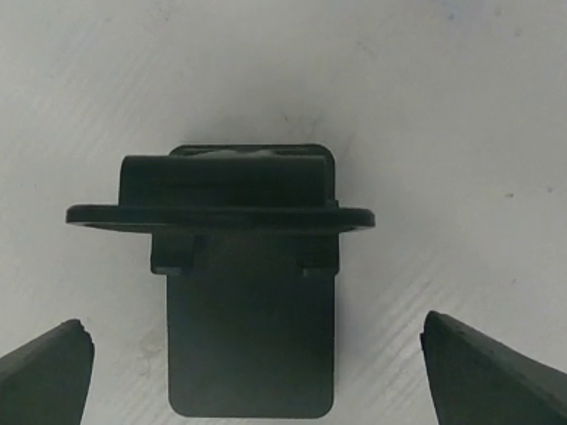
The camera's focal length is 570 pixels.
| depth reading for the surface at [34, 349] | 11.6 cm |
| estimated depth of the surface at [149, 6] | 24.5 cm |
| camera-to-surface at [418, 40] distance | 24.4 cm |
